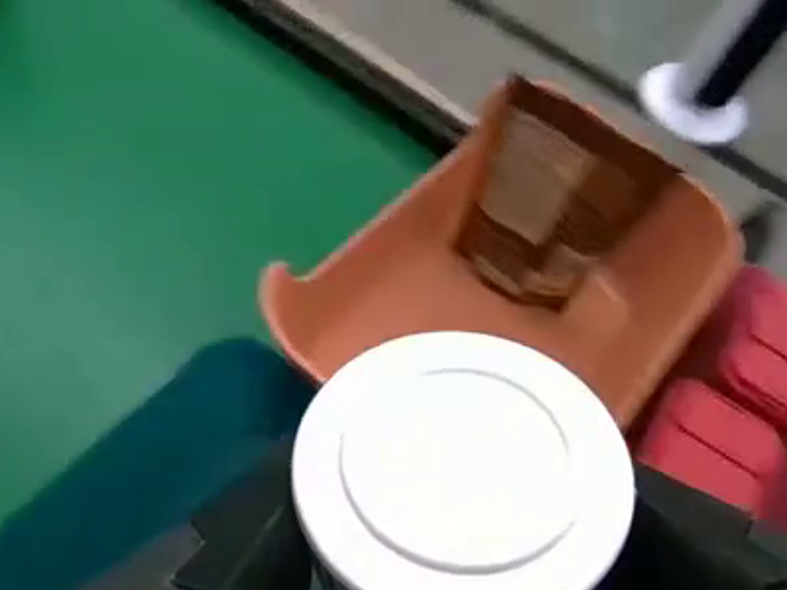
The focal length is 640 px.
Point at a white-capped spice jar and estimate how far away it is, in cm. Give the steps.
Position in the image: (465, 471)
Edges: (296, 499), (632, 499)
Size in pixels = 632 - 296 = 336 px
True size ≈ 4.4 cm
Distance = focal length × true size / size in pixels = 640 × 4.4 / 336 = 8.4 cm
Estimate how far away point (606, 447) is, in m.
0.088
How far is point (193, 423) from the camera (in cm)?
25.7
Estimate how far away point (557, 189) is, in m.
0.293
